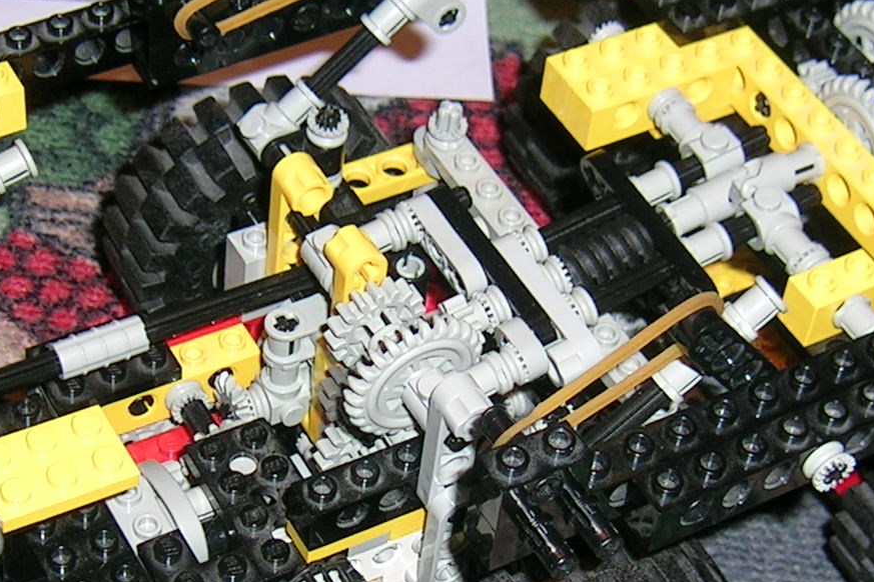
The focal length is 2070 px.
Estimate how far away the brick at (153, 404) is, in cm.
38.7
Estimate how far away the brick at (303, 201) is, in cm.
37.7
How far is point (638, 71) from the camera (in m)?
0.38
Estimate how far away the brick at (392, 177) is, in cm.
39.8
